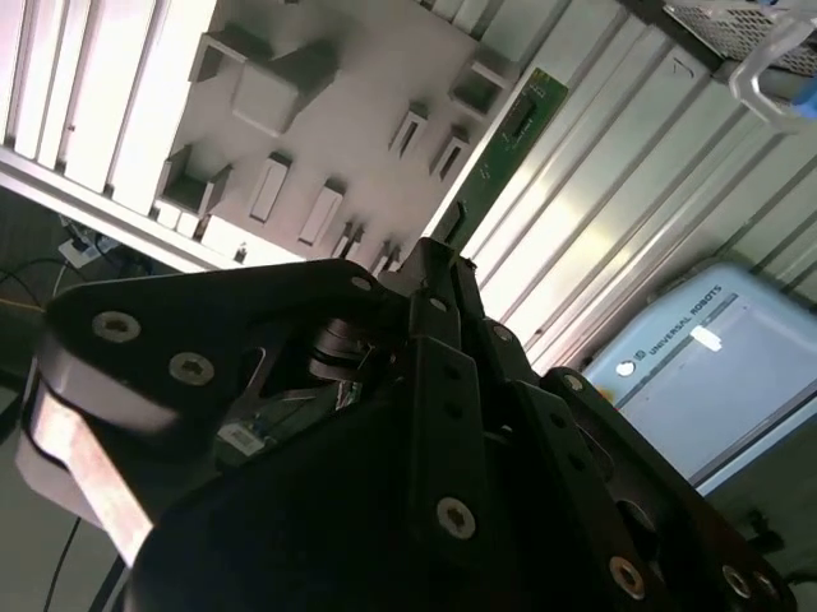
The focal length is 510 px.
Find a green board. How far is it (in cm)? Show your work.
Pixel: (543, 94)
Endpoints: (448, 243), (552, 79)
Span in pixels = √((552 - 448)² + (243 - 79)²) = 194 px
Actual span ≈ 5.8 cm
Depth = focal length · actual span / span in pixels = 510 · 5.8 / 194 = 15.2 cm
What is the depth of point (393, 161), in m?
0.39
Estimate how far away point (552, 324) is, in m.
0.48
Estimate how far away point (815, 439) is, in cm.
169.6
